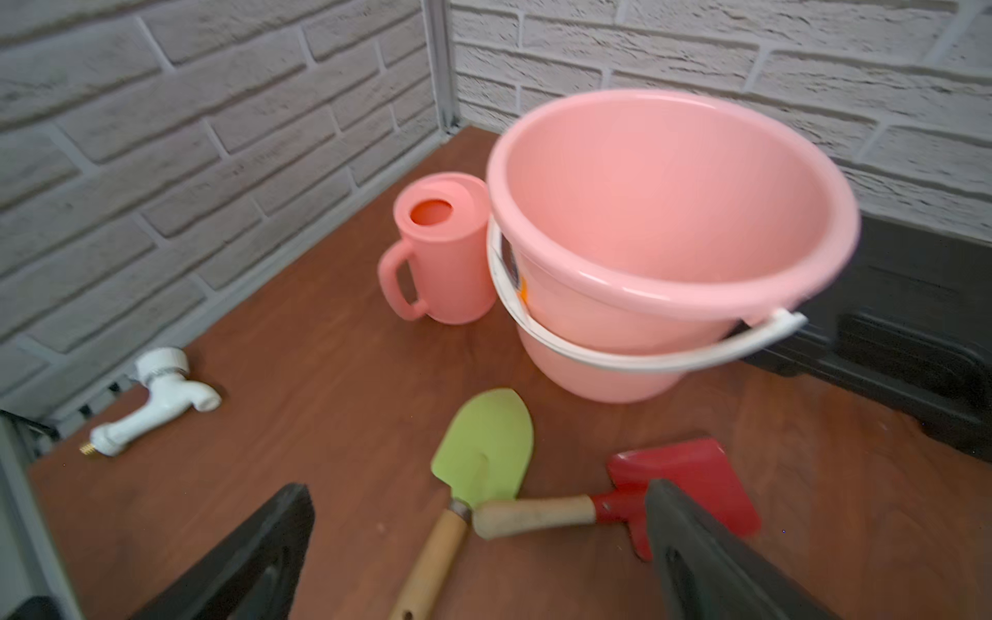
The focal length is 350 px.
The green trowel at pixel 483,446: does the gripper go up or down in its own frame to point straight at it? down
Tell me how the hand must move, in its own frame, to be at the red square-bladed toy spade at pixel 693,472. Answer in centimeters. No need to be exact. 17 cm right, then 15 cm down, then 13 cm forward
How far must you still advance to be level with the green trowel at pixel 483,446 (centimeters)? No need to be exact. 16 cm
